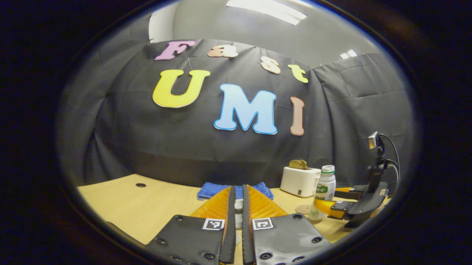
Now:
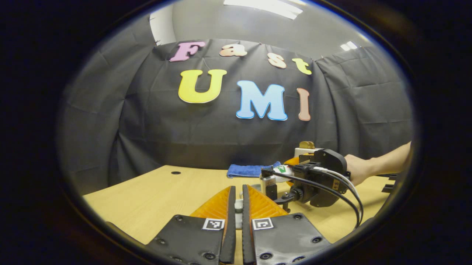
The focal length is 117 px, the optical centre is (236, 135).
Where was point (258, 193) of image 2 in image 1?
on the gripper
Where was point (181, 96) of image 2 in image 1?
[155, 99]
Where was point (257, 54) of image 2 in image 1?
[249, 57]
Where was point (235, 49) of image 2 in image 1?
[226, 50]
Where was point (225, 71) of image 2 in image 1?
[208, 72]
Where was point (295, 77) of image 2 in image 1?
[289, 85]
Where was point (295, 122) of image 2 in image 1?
[286, 136]
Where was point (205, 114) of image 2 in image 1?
[179, 121]
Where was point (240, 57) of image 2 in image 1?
[229, 59]
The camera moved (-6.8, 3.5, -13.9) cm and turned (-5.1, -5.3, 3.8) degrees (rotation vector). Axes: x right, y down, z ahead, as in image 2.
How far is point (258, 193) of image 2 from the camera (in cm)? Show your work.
Match in image 1: it moves with the camera, so can't triangulate
Depth by eye ≈ 10.9 cm
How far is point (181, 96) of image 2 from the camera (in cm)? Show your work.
Match in image 1: (155, 99)
Lens distortion: too large to triangulate
Depth by eye ≈ 72.4 cm
